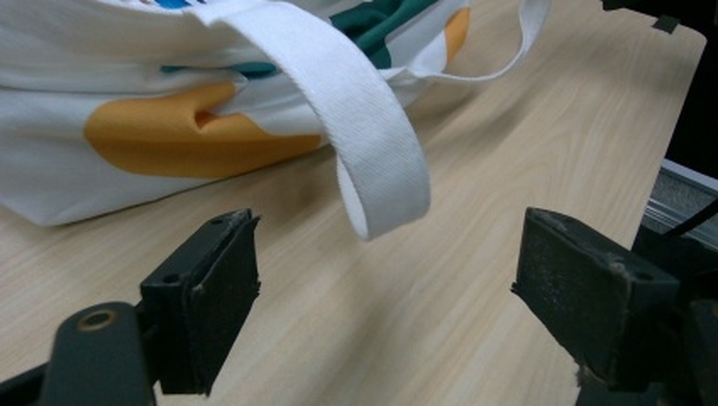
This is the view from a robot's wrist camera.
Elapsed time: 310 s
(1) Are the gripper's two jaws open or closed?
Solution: The gripper's jaws are open, with a wide gap between them.
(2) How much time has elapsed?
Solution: The elapsed time is 310 s.
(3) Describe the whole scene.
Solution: A white fabric bag with orange and green patches rests on a light wood-patterned surface, and a white strap loops down from it. Two dark gripper jaws reach in from the lower left and right. Past the surface's edge on the right, the view is mostly dark.
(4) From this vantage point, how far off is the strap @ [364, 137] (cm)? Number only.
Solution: 9.9
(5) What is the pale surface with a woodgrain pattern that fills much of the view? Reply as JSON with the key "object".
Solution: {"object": "table"}
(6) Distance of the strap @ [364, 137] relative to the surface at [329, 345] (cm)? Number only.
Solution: 9.8
